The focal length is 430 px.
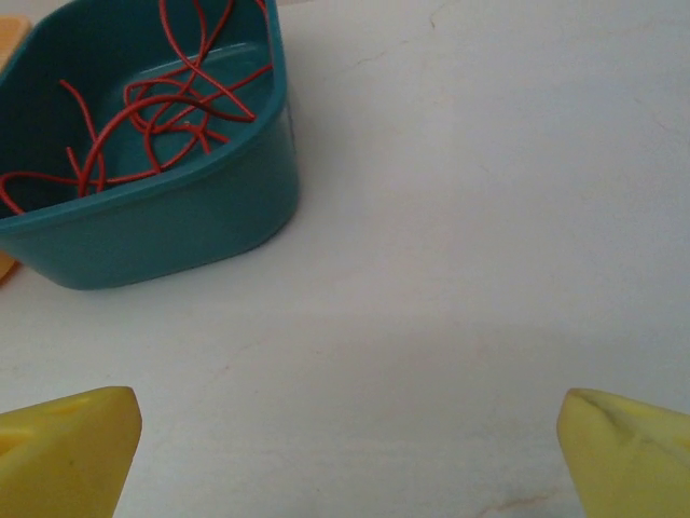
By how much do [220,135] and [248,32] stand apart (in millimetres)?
113

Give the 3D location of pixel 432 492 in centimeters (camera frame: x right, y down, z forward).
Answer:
(2.9, 7.5, 13.5)

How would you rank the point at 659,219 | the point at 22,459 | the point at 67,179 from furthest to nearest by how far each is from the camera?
the point at 67,179 > the point at 659,219 > the point at 22,459

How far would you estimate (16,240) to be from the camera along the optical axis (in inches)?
6.38

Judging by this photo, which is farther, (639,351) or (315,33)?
(315,33)

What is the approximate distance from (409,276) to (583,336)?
0.070 m

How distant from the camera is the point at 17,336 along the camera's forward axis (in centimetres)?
20.8

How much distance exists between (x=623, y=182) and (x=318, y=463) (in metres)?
0.180

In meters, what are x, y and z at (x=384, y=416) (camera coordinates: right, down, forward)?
(0.015, 0.056, 0.152)

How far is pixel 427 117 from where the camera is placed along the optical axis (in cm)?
24.9

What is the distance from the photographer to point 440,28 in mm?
309

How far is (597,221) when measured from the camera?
0.184m

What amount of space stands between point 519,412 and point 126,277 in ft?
0.587

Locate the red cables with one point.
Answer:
(163, 108)

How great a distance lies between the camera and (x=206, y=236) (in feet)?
0.614

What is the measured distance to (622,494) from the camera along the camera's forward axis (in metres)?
0.075

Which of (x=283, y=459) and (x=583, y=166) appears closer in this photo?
(x=283, y=459)

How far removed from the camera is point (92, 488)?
0.080 metres
